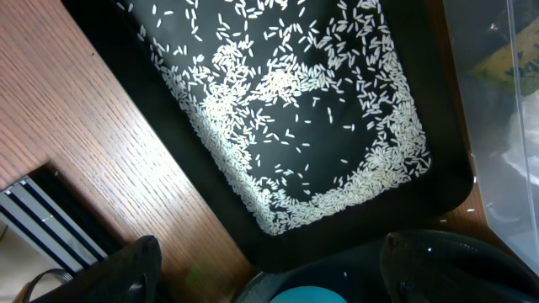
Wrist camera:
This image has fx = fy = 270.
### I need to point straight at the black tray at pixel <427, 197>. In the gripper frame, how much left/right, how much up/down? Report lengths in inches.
You'd move 5.1 in to the right and 2.4 in down.

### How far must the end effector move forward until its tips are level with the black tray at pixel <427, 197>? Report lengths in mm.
116 mm.

